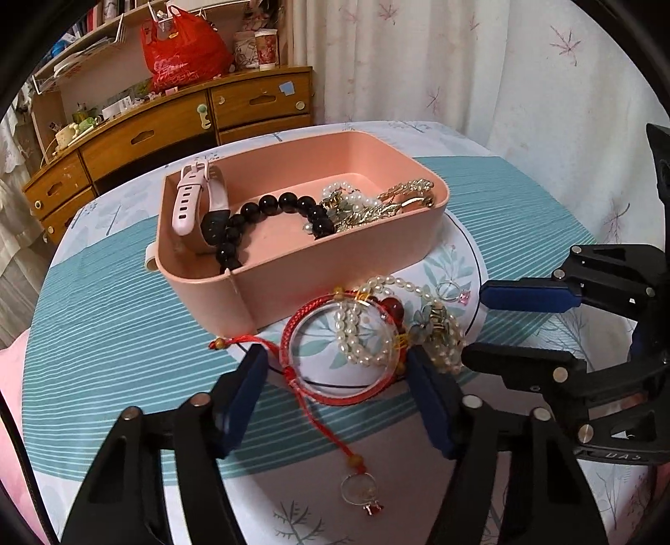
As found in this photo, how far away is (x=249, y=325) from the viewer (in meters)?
0.126

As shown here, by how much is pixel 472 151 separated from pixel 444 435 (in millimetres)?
399

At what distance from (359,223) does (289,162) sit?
9.8 cm

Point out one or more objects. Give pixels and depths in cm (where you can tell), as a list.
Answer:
- curtain (461, 63)
- black bead bracelet (272, 209)
- pink watch (196, 198): 13.2 cm
- small charm ring (359, 487)
- pink box (292, 276): 11.7 cm
- teal striped cloth (105, 326)

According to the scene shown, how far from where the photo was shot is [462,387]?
0.115m

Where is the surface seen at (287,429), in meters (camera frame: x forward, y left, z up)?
(0.104, 0.021, -0.067)

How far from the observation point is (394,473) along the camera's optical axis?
0.297 feet

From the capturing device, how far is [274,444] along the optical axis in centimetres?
9.9

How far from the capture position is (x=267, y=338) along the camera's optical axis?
5.25 inches

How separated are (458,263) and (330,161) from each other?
0.474ft

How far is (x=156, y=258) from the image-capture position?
0.101 m

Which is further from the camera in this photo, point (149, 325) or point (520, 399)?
point (149, 325)

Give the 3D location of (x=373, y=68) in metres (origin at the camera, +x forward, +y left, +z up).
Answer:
(0.440, -0.094, 0.506)

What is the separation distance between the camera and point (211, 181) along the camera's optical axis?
17.4 centimetres

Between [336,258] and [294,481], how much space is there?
0.107 metres

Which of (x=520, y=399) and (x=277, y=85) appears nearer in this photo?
(x=520, y=399)

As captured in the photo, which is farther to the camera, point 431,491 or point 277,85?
point 277,85

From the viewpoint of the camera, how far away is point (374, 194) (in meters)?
0.215
